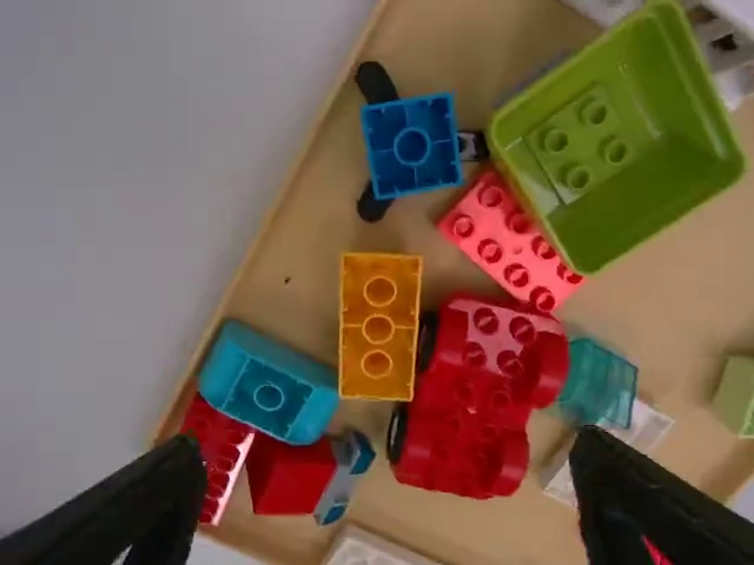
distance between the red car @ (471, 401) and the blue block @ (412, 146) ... 0.112 metres
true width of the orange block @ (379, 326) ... 0.033 metres
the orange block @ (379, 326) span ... 0.064 metres
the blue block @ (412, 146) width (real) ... 0.034 metres
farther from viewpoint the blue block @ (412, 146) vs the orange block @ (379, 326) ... The orange block
